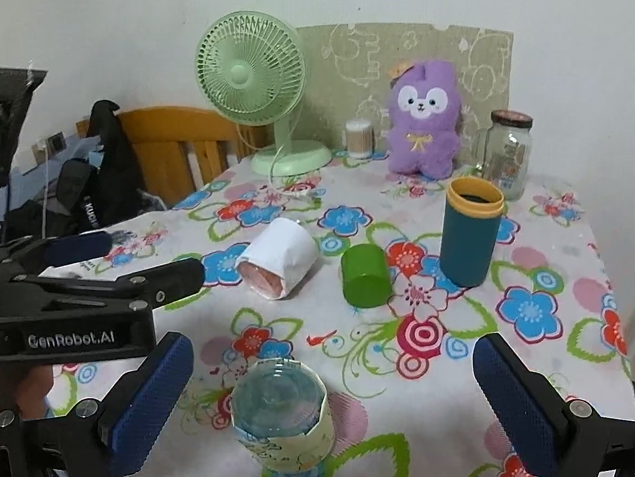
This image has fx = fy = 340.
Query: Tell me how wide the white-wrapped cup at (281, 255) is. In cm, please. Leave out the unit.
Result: 8.9
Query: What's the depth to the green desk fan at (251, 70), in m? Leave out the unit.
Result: 0.496
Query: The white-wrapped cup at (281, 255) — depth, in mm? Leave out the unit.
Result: 338
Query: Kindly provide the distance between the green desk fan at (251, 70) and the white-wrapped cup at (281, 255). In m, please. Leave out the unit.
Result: 0.346
